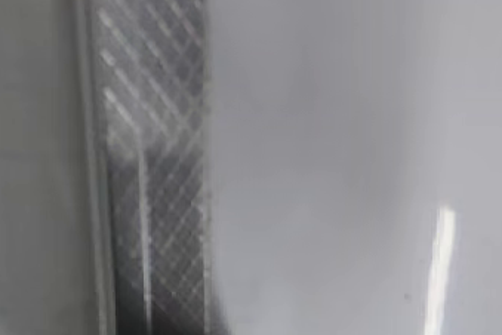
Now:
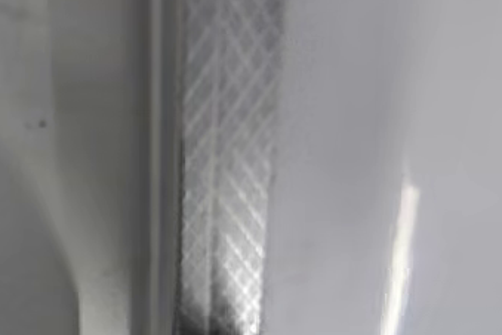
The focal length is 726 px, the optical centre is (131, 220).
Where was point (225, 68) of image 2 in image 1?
[154, 114]
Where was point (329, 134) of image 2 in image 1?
[270, 174]
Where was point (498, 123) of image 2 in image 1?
[446, 157]
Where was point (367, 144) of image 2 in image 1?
[311, 183]
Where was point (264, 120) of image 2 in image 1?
[200, 163]
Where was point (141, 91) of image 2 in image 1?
[76, 138]
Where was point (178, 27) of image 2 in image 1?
[103, 76]
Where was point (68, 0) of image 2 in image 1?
out of view
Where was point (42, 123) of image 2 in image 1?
out of view
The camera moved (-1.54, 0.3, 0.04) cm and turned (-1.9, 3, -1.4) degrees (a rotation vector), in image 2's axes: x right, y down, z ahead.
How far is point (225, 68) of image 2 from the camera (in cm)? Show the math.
Same point in image 1: (154, 114)
Lens distortion: small
With the camera's turn undone = (154, 114) rotated by (1.9, -3, 1.4) degrees = (119, 89)
Disparity in x = 119 - 225 = -106 px
Pixels from centre = 119 - 131 = -12 px
Depth = (focal length × move right - pixels from centre × move ahead) / disparity = (726 × (-1.54) - (-12) × 0.04) / (-106) = (-1118.04 - (-0.48)) / (-106) = -1117.56 / (-106) = 10.5 cm
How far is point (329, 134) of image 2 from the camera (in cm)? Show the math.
Same point in image 1: (270, 174)
Lens distortion: small
With the camera's turn undone = (270, 174) rotated by (1.9, -3, 1.4) degrees = (233, 153)
Disparity in x = 233 - 329 = -96 px
Pixels from centre = 233 - 131 = 102 px
Depth = (focal length × move right - pixels from centre × move ahead) / disparity = (726 × (-1.54) - 102 × 0.04) / (-96) = (-1118.04 - 4.08) / (-96) = -1122.12 / (-96) = 11.7 cm
